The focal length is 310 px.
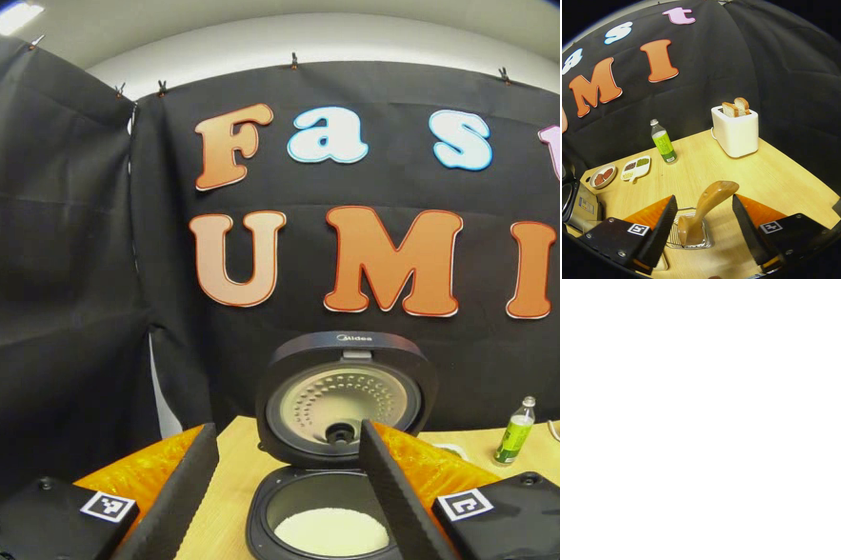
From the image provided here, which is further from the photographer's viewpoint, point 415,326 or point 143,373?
point 143,373

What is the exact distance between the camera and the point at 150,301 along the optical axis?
102.5 cm

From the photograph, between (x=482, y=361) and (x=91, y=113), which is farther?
(x=91, y=113)

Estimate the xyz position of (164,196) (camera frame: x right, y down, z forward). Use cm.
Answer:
(-41.4, -34.5, 100.6)

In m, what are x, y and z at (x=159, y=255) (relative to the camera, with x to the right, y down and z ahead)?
(-0.424, -0.102, 1.015)

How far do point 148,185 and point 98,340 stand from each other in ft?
2.100

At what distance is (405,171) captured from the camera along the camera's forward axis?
29.64 inches

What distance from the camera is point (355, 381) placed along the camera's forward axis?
341mm

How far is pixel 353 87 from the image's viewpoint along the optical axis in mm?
785

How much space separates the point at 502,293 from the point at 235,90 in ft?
3.717

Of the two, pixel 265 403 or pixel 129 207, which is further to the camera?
pixel 129 207

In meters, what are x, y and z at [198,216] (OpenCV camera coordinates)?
(-0.262, -0.235, 0.942)

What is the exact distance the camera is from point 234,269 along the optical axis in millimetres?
917

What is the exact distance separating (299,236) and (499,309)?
24.28 inches

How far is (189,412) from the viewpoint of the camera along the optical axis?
41.37 inches

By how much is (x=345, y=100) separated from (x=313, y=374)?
0.913 meters

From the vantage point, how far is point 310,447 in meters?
0.374

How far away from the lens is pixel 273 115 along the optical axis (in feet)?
2.820

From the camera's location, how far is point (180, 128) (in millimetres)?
950

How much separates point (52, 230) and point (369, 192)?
2.933ft

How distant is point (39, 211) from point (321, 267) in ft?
2.681

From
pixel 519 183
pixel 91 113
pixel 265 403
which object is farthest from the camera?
pixel 91 113

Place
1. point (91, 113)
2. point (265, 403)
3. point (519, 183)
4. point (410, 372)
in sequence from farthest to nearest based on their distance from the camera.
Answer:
point (91, 113)
point (519, 183)
point (265, 403)
point (410, 372)
